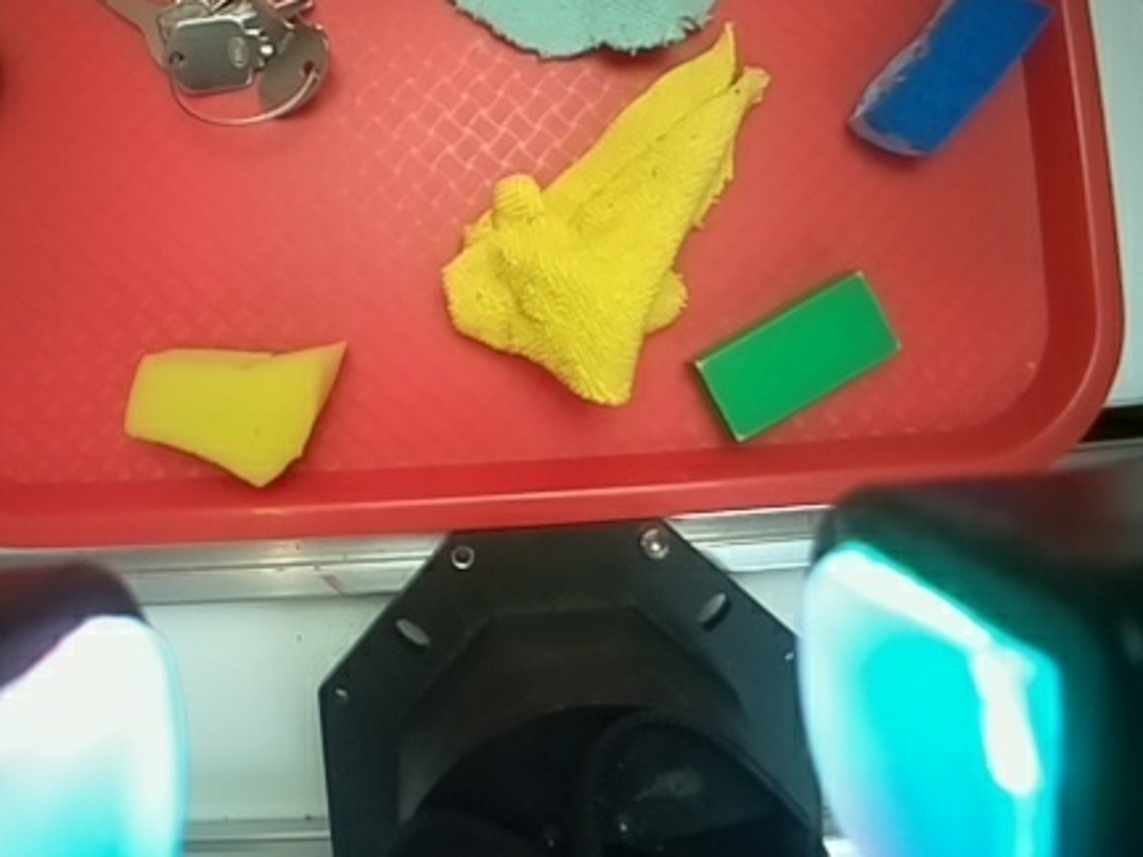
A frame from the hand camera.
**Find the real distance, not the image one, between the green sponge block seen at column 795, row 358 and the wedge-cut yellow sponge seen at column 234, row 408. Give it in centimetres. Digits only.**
17.4

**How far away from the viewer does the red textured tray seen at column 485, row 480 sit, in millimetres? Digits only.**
274

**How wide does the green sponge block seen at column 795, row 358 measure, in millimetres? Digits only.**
30

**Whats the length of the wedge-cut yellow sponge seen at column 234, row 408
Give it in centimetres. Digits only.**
6.3

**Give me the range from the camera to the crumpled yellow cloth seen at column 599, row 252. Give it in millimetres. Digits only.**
271

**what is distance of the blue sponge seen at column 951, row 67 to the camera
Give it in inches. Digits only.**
10.7

